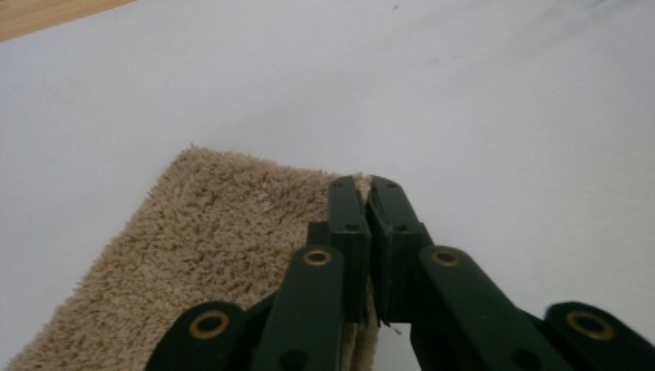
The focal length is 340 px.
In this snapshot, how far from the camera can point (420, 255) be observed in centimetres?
7.3

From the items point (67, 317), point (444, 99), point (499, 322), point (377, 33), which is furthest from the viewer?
point (377, 33)

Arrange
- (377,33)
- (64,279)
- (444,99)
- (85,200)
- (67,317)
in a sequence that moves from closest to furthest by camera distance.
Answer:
(67,317) → (64,279) → (85,200) → (444,99) → (377,33)

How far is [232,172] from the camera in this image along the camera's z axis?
0.18 meters

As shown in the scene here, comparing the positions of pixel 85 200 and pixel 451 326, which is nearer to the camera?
pixel 451 326

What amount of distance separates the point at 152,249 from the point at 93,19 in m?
0.20

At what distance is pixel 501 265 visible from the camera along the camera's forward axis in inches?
6.35

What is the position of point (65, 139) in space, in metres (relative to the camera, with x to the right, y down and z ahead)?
(-0.156, -0.027, 0.197)

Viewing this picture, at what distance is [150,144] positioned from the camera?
0.642 feet

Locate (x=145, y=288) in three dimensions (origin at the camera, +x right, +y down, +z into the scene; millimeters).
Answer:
(-80, 45, 146)

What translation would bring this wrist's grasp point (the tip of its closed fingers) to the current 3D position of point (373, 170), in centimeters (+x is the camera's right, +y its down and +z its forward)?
(1.5, -1.6, 7.3)

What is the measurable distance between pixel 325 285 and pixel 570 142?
0.20m

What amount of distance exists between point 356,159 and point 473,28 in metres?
0.15

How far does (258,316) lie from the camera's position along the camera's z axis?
0.210ft

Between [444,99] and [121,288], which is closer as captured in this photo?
[121,288]

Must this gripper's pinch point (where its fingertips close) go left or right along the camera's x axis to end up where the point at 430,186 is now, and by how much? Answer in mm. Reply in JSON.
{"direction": "right", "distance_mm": 46}

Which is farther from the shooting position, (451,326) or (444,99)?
(444,99)

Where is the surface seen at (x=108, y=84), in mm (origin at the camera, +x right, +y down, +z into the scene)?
(-145, -67, 220)

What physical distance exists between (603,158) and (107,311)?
10.41 inches

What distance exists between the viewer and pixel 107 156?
0.627 ft

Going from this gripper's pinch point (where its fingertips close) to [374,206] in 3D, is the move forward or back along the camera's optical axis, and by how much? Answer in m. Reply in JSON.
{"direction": "back", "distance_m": 0.019}

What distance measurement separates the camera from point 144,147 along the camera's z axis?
7.65 inches

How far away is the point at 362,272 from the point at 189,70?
0.666 ft

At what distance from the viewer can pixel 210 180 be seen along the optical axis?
178mm

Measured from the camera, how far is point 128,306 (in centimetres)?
13.9

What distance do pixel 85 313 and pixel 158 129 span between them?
4.23 inches

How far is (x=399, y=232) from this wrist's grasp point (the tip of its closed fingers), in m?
0.04
